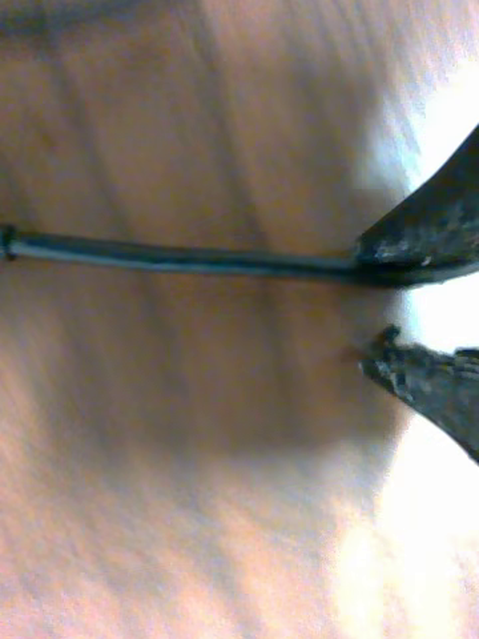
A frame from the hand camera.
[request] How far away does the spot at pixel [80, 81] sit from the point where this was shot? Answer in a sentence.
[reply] I'd estimate 8.7 cm.
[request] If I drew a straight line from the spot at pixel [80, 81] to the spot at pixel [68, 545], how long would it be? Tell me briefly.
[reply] Best guess: 9.8 cm.
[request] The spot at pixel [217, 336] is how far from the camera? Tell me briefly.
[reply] Approximately 9.5 cm.
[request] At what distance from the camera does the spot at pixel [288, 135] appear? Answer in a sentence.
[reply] It's about 9.4 cm away.
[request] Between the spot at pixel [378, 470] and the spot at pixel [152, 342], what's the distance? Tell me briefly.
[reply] Estimated: 6.1 cm.
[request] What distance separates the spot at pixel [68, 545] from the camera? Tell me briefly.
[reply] Close to 9.3 cm.
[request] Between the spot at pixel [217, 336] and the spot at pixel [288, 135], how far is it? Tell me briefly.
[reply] Straight line: 4.7 cm.
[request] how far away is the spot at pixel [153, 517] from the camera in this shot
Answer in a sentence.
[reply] That's 9.5 cm.
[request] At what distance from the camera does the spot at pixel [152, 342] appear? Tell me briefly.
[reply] Estimated at 9.3 cm.
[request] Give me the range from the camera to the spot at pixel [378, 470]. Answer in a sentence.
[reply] The spot at pixel [378, 470] sits about 10.2 cm away.
